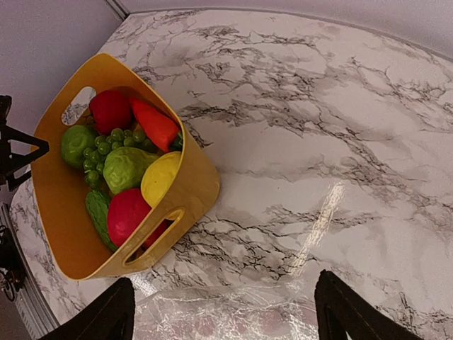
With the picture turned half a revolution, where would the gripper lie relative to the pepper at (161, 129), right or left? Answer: left
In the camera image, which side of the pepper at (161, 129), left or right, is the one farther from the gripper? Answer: left
